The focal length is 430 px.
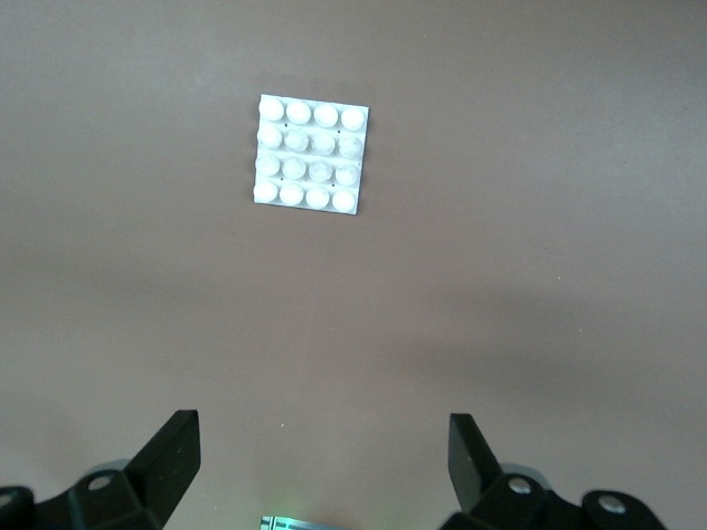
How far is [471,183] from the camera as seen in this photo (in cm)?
52.1

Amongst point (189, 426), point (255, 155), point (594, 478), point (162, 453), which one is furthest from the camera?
point (594, 478)

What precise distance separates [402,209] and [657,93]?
0.321 metres

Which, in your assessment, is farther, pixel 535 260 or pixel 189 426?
pixel 535 260

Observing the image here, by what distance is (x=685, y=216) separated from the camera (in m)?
0.521

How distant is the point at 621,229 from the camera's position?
0.527 metres

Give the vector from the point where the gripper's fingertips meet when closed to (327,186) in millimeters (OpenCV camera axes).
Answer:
(-25, -159, 362)

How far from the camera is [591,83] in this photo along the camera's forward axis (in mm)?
488

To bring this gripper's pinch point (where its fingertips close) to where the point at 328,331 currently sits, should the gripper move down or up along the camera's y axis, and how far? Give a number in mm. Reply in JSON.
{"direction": "down", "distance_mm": 28}

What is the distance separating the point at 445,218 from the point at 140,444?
1.794 ft

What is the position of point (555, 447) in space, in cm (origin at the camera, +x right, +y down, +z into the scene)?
(28.3, 25.8, 60.3)

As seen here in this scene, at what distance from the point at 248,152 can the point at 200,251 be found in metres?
0.142

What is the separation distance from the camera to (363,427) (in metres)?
0.607

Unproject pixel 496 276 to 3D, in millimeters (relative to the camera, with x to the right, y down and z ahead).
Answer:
(180, 13, 547)

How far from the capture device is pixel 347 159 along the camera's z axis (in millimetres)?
514

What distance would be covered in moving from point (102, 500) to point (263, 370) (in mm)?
505

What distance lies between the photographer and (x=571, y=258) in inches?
21.19

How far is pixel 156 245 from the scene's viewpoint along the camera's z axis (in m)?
0.554

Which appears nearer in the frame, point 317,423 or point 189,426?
point 189,426

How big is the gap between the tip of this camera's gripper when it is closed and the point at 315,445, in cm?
49.8

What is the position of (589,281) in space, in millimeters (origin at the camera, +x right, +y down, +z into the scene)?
(299, 18, 545)

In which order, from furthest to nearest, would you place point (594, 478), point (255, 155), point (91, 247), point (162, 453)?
point (594, 478) > point (91, 247) > point (255, 155) > point (162, 453)

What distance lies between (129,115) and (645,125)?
24.25 inches

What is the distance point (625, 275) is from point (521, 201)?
6.63 inches

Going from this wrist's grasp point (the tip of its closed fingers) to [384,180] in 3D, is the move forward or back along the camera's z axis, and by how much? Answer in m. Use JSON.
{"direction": "forward", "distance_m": 0.361}

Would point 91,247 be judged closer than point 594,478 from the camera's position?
Yes

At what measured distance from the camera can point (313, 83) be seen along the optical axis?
501 mm
